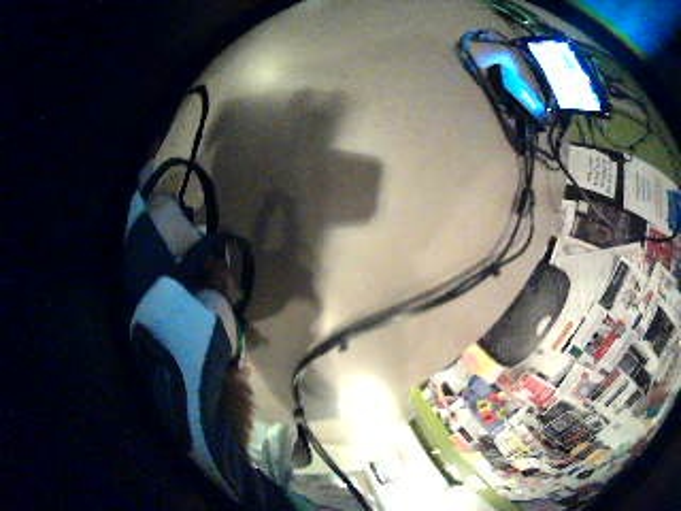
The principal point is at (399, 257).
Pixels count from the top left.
Checking: how far is the point at (x=356, y=169) from my camera right now?
about 91 mm

Which one's nearer, the point at (x=469, y=182) or the point at (x=528, y=186)?
the point at (x=469, y=182)

which one is more distant the point at (x=430, y=173) or the point at (x=528, y=167)
the point at (x=528, y=167)

